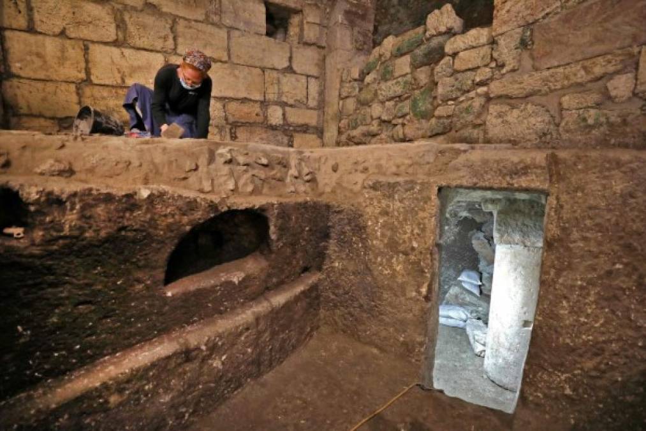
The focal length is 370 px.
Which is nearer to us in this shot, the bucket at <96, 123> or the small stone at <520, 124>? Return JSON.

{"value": "bucket"}

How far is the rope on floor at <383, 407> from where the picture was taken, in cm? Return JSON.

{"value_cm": 220.0}

